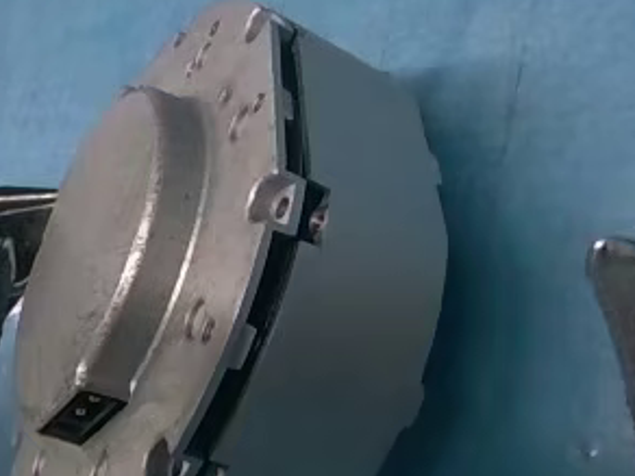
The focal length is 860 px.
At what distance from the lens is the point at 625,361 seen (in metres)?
0.098

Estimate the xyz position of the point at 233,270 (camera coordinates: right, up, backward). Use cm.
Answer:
(-1.0, -0.4, -9.9)

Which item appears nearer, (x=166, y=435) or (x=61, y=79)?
(x=166, y=435)

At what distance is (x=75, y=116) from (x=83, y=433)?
17.2cm

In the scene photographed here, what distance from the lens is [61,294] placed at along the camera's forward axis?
0.416 feet

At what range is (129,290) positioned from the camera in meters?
0.107

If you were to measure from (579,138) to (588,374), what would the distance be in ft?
0.110

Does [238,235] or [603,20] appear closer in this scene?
[238,235]

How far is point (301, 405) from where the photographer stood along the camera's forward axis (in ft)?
0.339

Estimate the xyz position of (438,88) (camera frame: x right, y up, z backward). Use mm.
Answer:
(20, 26, -151)

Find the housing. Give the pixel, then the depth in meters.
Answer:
(357, 303), 0.105 meters

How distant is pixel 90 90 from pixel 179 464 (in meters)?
0.191

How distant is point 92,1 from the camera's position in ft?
0.943

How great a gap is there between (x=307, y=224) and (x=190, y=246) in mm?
16

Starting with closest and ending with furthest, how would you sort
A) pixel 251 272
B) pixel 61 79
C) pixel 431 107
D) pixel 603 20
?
pixel 251 272 < pixel 603 20 < pixel 431 107 < pixel 61 79

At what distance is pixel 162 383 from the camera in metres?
0.104

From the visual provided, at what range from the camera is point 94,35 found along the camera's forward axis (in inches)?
10.92

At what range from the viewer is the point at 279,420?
0.337ft
